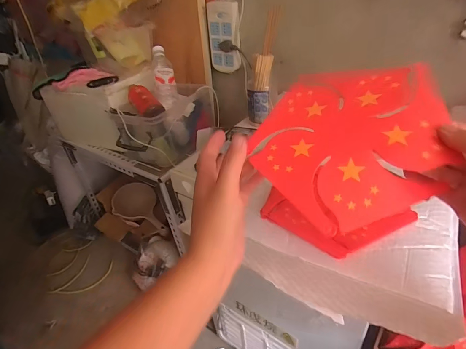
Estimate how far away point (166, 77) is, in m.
0.779
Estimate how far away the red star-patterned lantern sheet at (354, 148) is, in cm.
28.1
